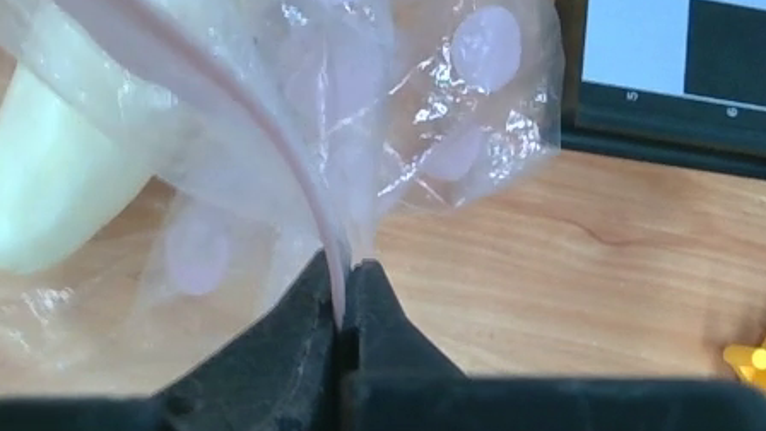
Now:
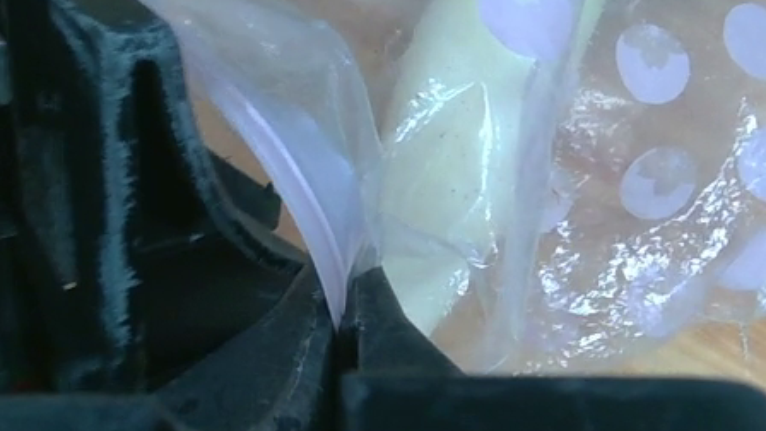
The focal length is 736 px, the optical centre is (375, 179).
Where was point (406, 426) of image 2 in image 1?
on the gripper
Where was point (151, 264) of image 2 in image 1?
out of view
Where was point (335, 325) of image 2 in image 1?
on the gripper
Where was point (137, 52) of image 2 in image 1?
out of view
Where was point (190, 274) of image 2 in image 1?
out of view
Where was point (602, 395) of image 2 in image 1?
on the gripper
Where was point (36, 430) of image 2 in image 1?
on the gripper
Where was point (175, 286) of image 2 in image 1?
out of view
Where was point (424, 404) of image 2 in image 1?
on the gripper
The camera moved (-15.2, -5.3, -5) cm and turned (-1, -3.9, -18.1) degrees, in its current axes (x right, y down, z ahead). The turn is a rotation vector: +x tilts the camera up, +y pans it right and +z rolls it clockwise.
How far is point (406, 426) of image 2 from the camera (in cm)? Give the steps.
In image 1: it moves with the camera, so can't triangulate
Estimated depth ≈ 3.3 cm
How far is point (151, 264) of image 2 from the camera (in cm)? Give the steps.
In image 1: out of view, so can't triangulate
Estimated depth ≈ 11.4 cm
